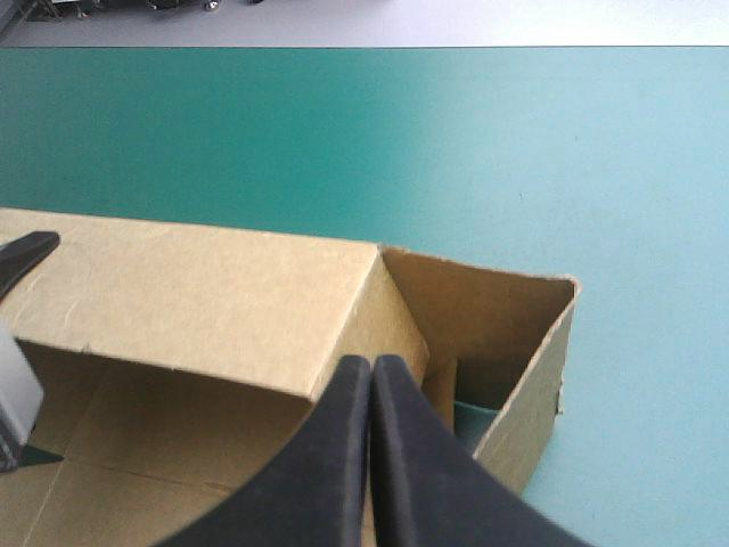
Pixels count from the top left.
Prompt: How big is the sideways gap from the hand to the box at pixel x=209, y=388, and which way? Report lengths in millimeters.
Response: 131 left

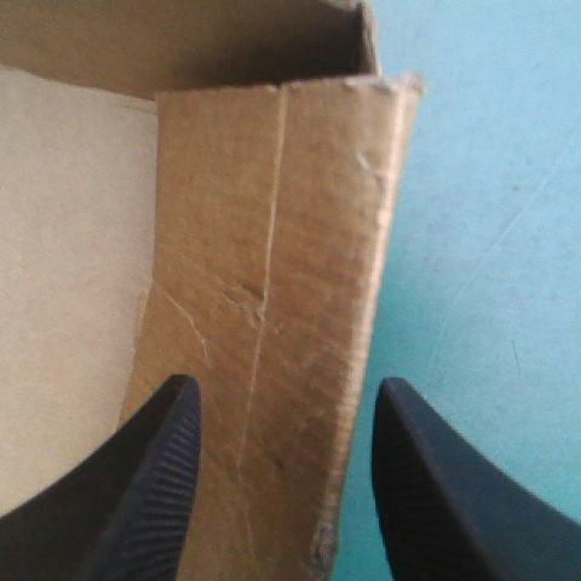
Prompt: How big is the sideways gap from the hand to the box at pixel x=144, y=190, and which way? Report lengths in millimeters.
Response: 48 left

